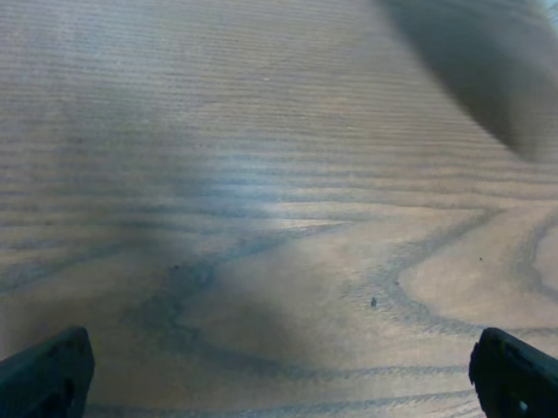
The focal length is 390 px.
### Depth of point (415, 235) from the viewer (mm)?
217 millimeters

### Depth of point (336, 365) from the viewer (mm)?
174 millimeters

### Depth of point (129, 96) from the viewer (mm)?
201 millimeters

### Depth of point (352, 40) from the viewer (mm)?
271 millimeters

### Depth of point (203, 192) from the viewer (mm)?
190 millimeters

### Depth of point (435, 411) from the viewer (mm)?
178 millimeters

### does the camera sit more than 300 millimeters from point (282, 181)
nope

### Using depth, how far is point (336, 365) from point (129, 96) (mm)?
166 millimeters

